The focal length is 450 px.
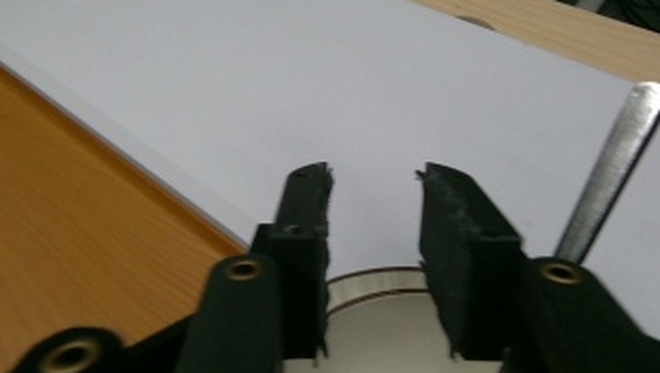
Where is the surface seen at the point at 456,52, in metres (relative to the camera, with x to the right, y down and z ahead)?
(0.090, -0.097, 0.315)

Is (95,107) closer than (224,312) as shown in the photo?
No

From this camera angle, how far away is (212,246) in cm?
23.5

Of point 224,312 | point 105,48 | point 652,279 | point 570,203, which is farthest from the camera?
point 105,48

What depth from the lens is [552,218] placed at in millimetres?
240

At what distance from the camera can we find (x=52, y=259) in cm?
23.7

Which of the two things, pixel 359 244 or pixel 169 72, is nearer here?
pixel 359 244

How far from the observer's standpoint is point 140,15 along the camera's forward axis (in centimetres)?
36.5

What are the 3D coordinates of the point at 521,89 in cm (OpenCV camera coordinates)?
(12.7, -6.5, 29.3)

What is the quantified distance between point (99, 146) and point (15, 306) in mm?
98

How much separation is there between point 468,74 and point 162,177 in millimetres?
211

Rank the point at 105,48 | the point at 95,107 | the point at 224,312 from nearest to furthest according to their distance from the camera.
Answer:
the point at 224,312
the point at 95,107
the point at 105,48

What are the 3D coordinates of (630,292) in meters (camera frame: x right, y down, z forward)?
(0.145, 0.051, 0.216)

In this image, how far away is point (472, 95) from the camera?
29.3 cm

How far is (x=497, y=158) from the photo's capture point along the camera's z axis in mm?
263

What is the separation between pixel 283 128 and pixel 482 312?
0.226 metres

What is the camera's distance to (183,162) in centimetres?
27.5

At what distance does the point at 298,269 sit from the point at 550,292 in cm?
3.9

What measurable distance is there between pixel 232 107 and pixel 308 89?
5.3 centimetres

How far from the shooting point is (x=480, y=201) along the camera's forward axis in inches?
3.32

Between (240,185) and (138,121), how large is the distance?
0.094m

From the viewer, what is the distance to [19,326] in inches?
8.56

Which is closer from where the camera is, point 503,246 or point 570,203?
point 503,246
